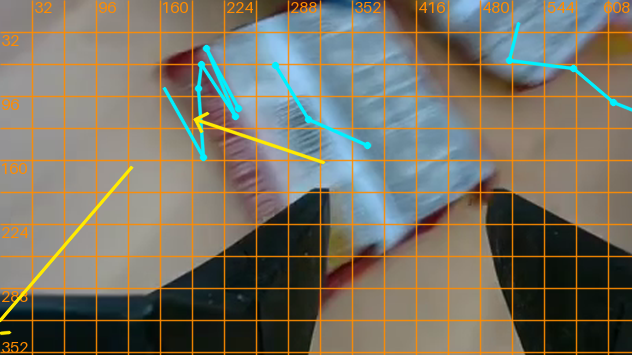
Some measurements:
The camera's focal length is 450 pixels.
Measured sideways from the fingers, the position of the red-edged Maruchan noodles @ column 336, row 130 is one inch to the left.
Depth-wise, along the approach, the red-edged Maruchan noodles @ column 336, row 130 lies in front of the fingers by three inches.
